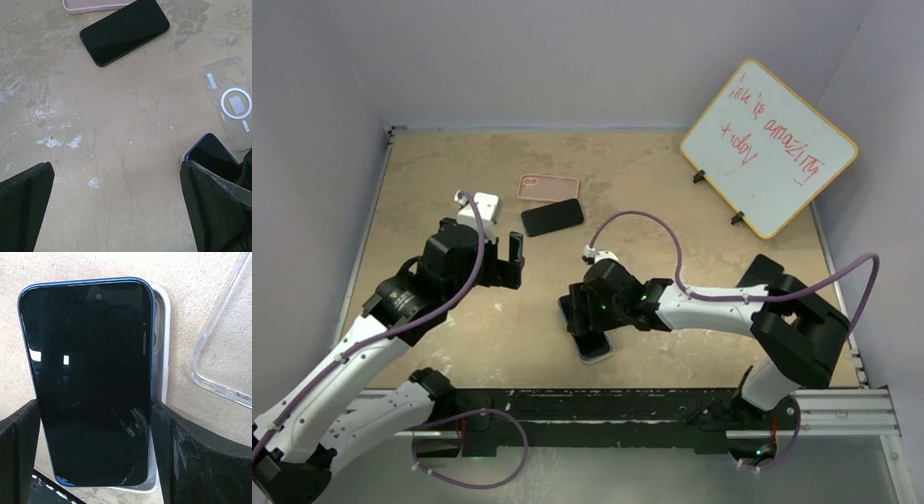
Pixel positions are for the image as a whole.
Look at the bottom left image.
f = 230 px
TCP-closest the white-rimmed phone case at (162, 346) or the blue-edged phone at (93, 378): the blue-edged phone
